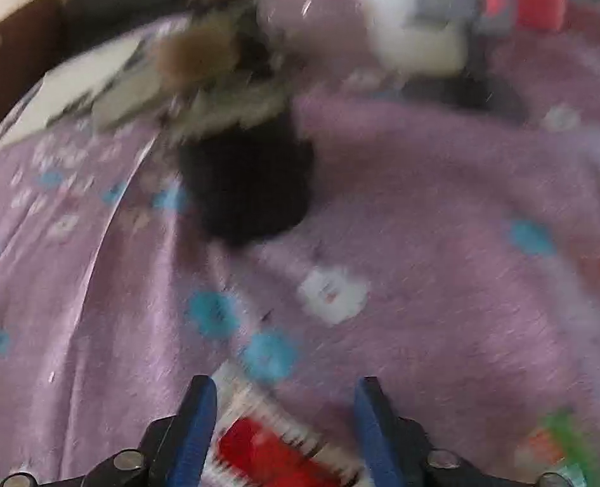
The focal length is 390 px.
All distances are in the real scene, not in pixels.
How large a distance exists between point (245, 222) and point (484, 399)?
119 millimetres

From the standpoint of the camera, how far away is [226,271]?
16.8 centimetres

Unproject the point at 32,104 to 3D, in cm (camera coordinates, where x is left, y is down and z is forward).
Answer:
(37.9, -21.3, 44.1)

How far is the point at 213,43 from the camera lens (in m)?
0.140

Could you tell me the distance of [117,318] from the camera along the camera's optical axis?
0.165 m

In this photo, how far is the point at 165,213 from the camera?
20.0 cm

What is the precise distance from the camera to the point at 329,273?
0.517ft

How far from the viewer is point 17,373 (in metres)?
0.160

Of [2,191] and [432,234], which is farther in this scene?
[2,191]

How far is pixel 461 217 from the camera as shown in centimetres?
15.5

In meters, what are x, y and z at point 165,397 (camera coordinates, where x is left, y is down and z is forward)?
(0.052, 0.059, 0.137)

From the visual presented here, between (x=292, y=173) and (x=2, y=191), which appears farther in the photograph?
(x=2, y=191)

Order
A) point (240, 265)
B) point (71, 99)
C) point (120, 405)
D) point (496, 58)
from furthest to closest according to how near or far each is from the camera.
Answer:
point (71, 99)
point (496, 58)
point (240, 265)
point (120, 405)

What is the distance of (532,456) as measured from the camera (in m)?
0.090

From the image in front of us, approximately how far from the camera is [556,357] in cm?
10.9

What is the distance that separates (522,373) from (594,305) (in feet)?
0.139

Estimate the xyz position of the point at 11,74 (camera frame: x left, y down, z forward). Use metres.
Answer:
(1.095, -0.697, 1.105)

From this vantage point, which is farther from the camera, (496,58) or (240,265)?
(496,58)

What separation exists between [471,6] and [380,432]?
0.687ft

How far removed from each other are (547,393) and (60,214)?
0.293 m

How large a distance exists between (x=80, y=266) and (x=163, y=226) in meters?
0.056

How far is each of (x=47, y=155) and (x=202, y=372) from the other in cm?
30.4

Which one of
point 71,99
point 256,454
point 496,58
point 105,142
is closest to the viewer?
point 256,454
